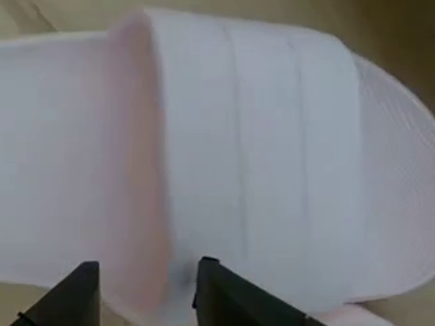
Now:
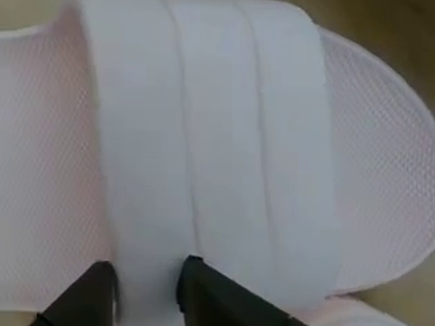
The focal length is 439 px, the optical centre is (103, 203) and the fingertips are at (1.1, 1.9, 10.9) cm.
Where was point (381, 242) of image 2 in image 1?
[394, 256]
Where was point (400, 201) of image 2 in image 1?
[415, 221]
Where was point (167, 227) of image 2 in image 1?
[220, 225]
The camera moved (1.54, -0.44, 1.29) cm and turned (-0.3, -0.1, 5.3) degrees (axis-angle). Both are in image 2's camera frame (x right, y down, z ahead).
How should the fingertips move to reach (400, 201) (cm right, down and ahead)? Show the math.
Same point in image 1: (415, 221)
Lens distortion: small, but the shift is too small to rely on once the turn is undone
Depth ~ 14.7 cm
Right of the camera = (x - centre x) * depth / focal length = (400 - 103) * 14.7 / 439 = 9.9 cm
Down from the camera = (y - centre y) * depth / focal length = (201 - 203) * 14.7 / 439 = -0.1 cm
From the fingertips = (right, down, depth) - fingertips = (9.9, -0.1, 14.7) - (1.1, 1.9, 10.9) = (8.8, -2.0, 3.8) cm
Between the fingers? no
